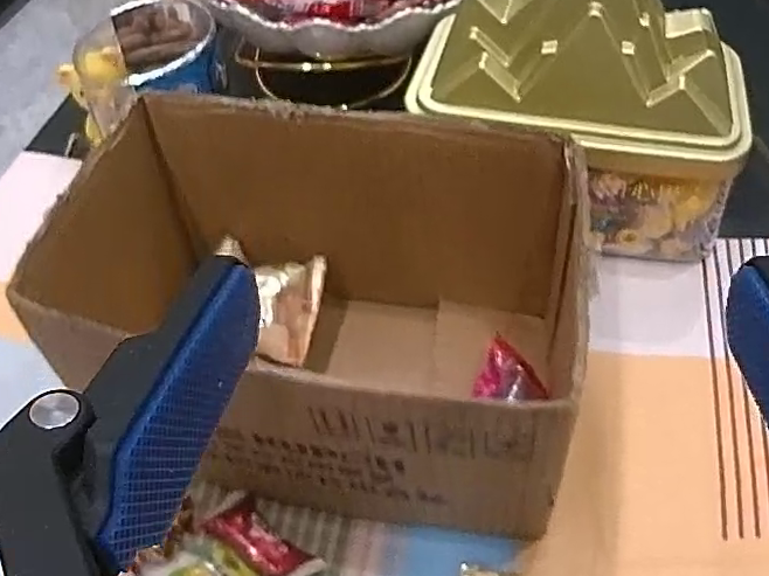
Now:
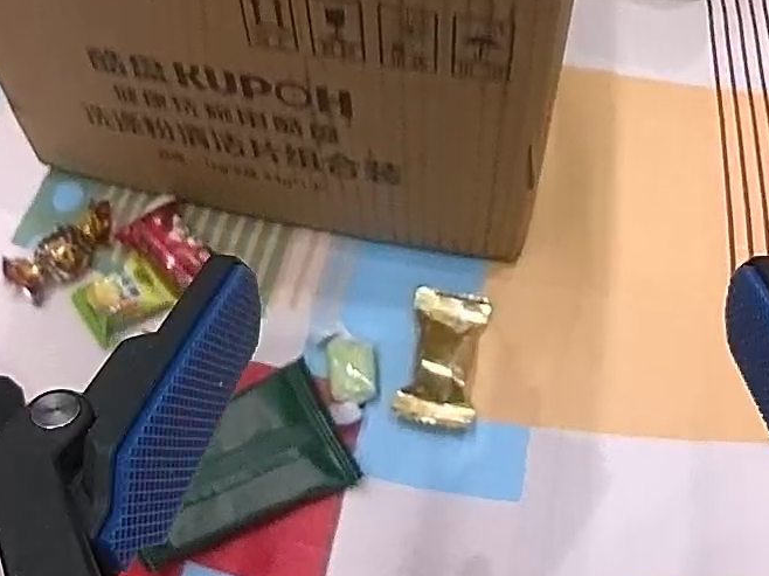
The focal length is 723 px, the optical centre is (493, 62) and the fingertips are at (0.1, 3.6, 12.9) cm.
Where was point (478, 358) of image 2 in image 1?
out of view
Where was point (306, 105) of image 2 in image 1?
[366, 464]
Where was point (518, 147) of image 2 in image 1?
[539, 487]
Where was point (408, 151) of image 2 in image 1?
[452, 490]
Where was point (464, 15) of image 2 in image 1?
[494, 431]
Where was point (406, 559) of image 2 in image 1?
out of view
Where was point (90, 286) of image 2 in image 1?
[186, 570]
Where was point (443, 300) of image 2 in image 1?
[484, 575]
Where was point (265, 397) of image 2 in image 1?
out of view
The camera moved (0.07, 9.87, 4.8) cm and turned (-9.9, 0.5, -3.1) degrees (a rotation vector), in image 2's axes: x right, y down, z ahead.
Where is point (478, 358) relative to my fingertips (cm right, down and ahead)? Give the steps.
Same point in image 1: out of view, so can't triangulate
Depth by eye ≈ 25.9 cm
Right of the camera ≈ -0.6 cm
Down from the camera ≈ 11.3 cm
From the fingertips = (right, down, depth) - fingertips = (-0.6, 11.3, 25.9) - (0.1, 3.6, 12.9) = (-0.7, 7.7, 13.0) cm
Between the fingers? no
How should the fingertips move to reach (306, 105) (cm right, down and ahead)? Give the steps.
Same point in image 1: (366, 464)
Lens distortion: too large to triangulate
Depth by eye ≈ 23.0 cm
Right of the camera ≈ -6.1 cm
Down from the camera ≈ 1.4 cm
From the fingertips = (right, down, depth) - fingertips = (-6.1, 1.4, 23.0) - (0.1, 3.6, 12.9) = (-6.2, -2.2, 10.1) cm
Between the fingers? no
